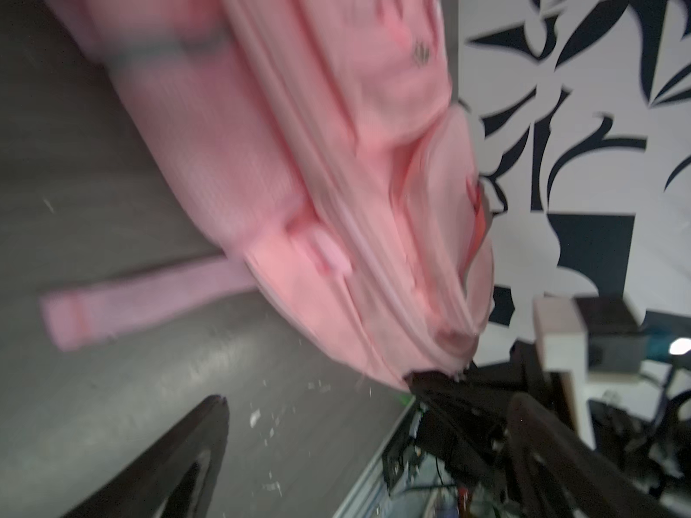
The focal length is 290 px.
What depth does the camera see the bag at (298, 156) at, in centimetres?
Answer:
15.1
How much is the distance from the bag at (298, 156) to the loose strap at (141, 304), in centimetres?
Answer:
12.8
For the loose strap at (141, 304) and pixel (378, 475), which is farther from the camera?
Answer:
pixel (378, 475)
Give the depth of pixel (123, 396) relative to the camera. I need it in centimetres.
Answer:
18.3
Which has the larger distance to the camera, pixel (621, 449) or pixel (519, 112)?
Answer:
pixel (519, 112)
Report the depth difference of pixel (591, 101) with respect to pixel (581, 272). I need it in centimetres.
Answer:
-7.7
